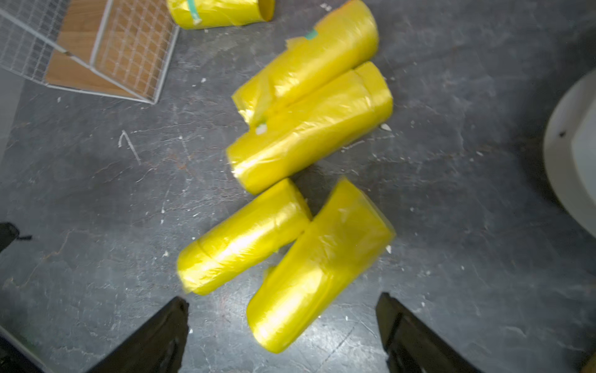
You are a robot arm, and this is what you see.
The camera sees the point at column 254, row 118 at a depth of 191 millimetres.
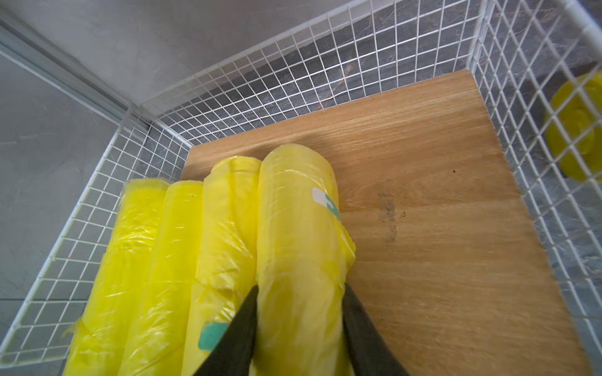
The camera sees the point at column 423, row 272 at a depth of 116 millimetres.
